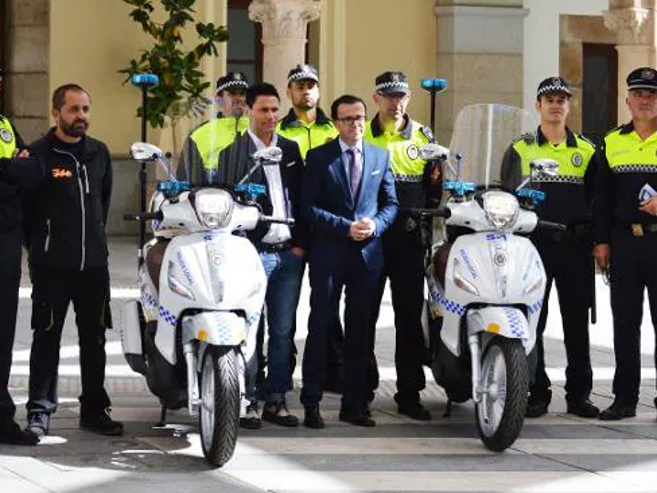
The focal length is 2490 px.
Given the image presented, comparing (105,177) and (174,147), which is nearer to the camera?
(105,177)

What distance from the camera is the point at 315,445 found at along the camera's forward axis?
1164 centimetres

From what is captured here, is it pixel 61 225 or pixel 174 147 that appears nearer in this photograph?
pixel 61 225

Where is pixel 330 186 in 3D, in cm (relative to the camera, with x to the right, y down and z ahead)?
(1, -30, 1234)

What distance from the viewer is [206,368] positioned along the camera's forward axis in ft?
36.0

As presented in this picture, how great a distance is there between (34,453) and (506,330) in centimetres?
225

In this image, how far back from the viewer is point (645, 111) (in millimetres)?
12725

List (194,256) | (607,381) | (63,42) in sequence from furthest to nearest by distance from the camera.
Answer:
1. (63,42)
2. (607,381)
3. (194,256)

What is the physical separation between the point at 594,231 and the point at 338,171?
1.48 meters

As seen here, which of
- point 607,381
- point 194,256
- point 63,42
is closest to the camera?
point 194,256

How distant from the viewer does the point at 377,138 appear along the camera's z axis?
13105 mm

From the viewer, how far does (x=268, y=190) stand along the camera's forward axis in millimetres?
12392

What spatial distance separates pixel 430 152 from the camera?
1226cm

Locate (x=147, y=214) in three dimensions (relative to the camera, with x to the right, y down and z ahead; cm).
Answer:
(-84, -15, 1159)

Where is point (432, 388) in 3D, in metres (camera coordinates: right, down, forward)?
(0.59, 0.80, 14.08)

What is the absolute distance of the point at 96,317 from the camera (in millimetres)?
11982

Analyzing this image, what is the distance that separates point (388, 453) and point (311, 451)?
353 mm

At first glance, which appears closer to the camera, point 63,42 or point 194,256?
point 194,256

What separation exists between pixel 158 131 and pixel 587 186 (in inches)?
523

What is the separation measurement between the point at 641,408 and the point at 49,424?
10.8 ft

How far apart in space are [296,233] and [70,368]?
2.62 meters

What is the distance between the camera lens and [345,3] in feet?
89.1

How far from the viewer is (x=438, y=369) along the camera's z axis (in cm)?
1236
